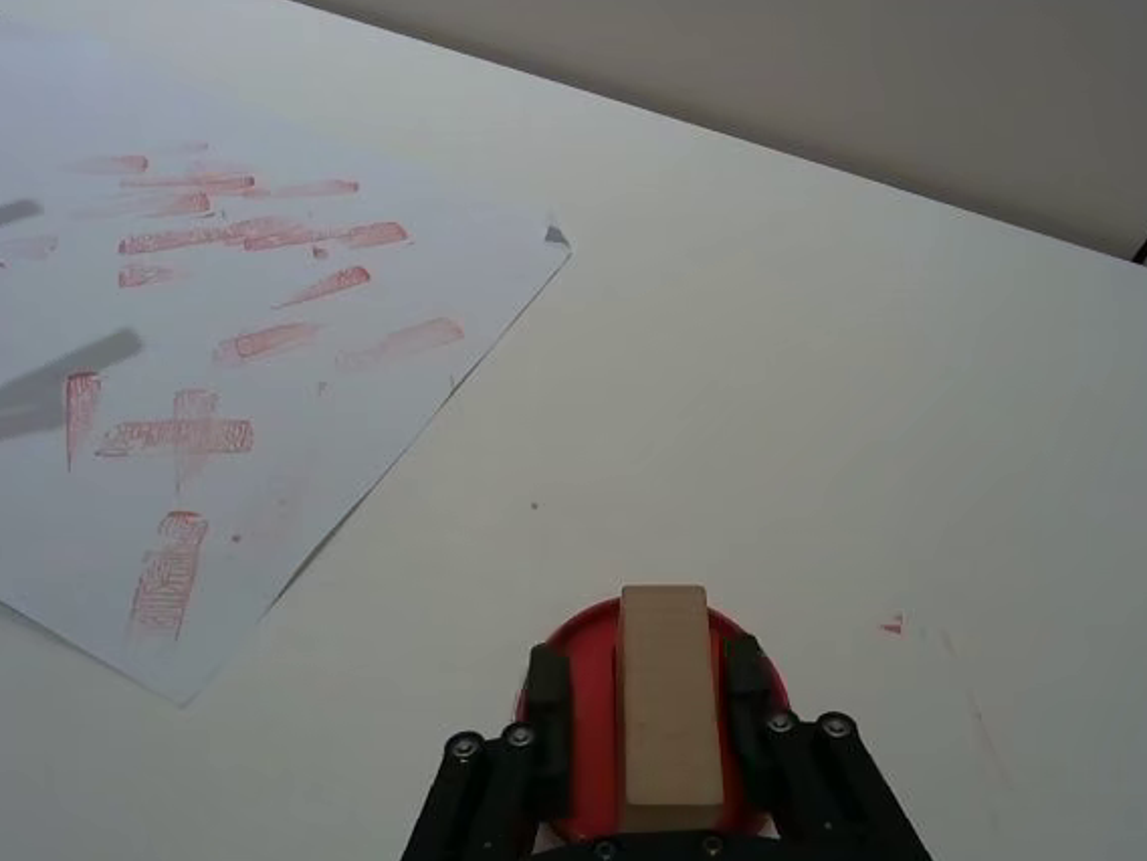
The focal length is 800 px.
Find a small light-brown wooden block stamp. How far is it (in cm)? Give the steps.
Position in the image: (667, 647)
Edge pixels: (623, 707), (716, 706)
Apparent size = sqrt((716 - 623)^2 + (707 - 706)^2) = 93 px
Actual size ≈ 1.8 cm
Depth = focal length * actual size / apparent size = 800 * 1.8 / 93 = 15.5 cm
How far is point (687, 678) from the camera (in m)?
0.15
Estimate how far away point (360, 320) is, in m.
0.27
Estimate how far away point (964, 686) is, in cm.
20.7
